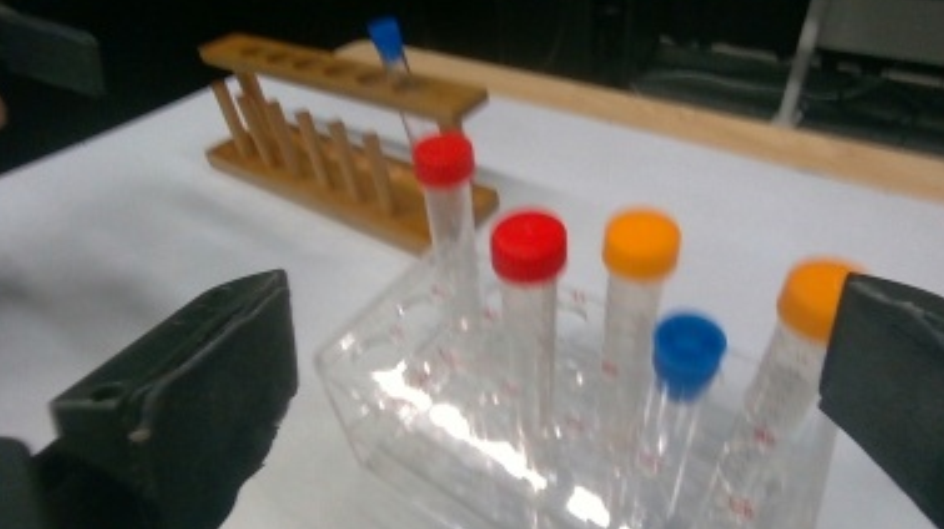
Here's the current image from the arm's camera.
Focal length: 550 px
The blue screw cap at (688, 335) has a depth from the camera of 0.13 m.
